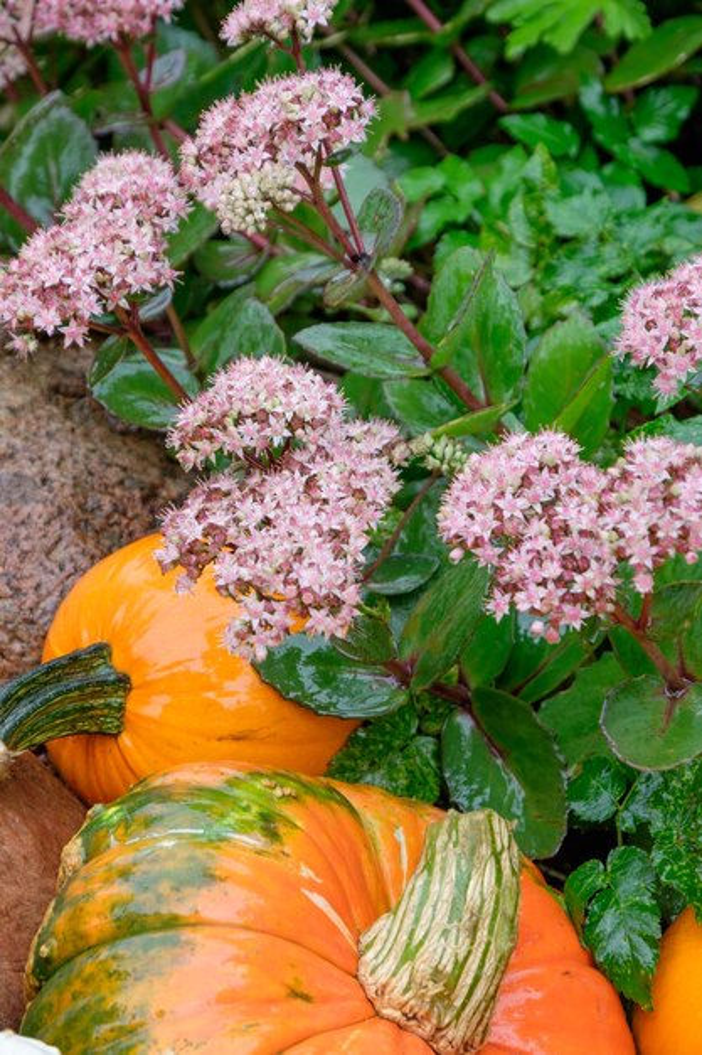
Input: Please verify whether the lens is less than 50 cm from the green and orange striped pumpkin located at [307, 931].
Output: No
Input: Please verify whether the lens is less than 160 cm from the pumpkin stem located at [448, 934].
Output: Yes
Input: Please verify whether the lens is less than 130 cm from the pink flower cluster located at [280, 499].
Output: Yes
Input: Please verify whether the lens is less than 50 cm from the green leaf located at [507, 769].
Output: No
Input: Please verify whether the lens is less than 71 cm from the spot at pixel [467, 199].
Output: No
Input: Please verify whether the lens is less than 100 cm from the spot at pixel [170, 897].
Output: Yes
